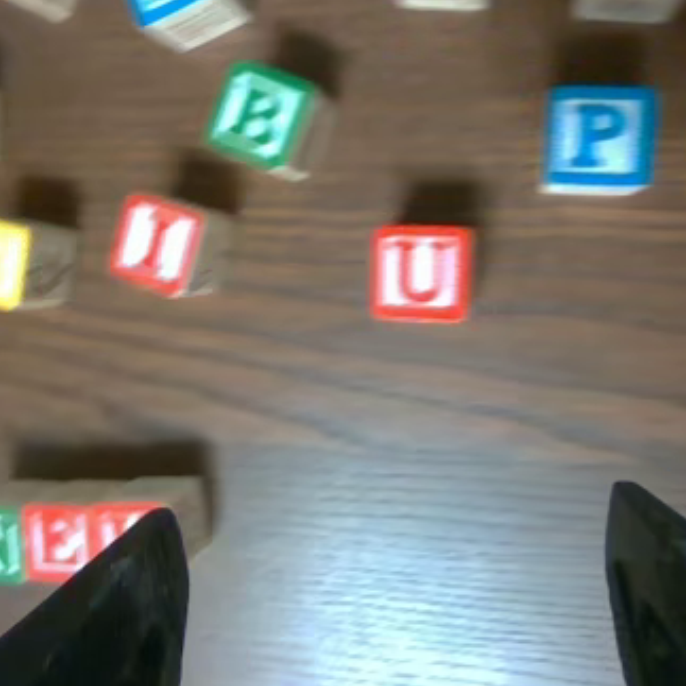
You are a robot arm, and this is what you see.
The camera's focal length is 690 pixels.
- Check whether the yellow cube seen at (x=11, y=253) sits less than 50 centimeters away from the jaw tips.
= yes
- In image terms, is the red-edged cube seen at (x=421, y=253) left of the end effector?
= no
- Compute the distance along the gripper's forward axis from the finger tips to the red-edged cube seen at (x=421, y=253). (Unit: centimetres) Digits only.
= 13.7
